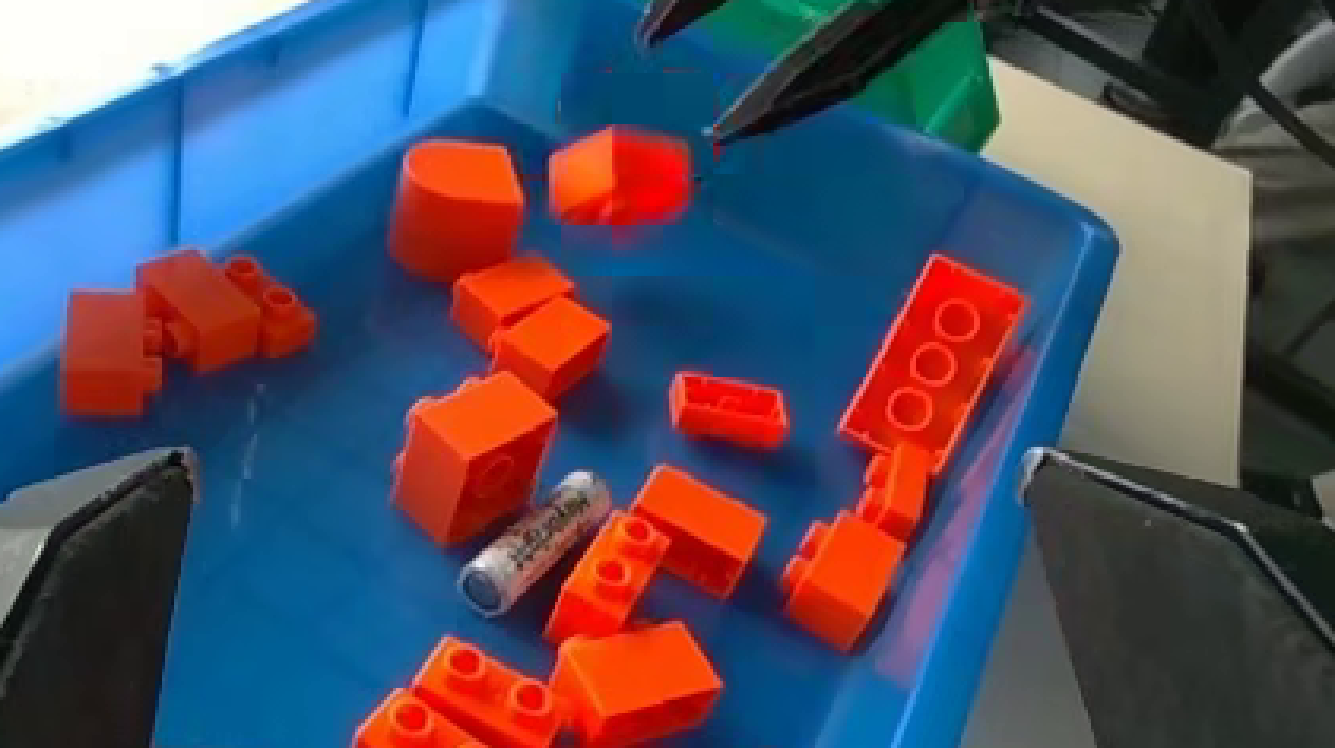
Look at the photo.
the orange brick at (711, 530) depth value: 289 mm
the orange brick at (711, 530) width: 28 mm
